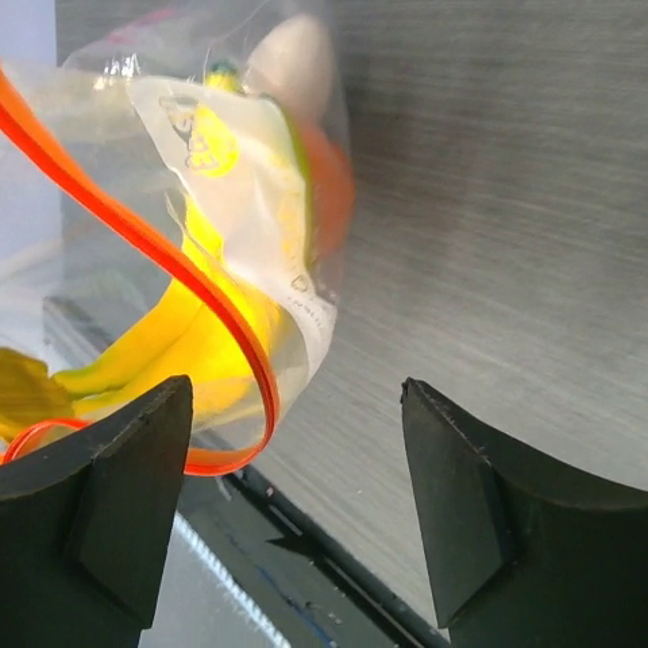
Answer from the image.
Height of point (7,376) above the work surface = 21.4 centimetres
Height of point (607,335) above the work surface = 0.0 centimetres
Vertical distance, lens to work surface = 26.5 centimetres
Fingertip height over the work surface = 17.0 centimetres
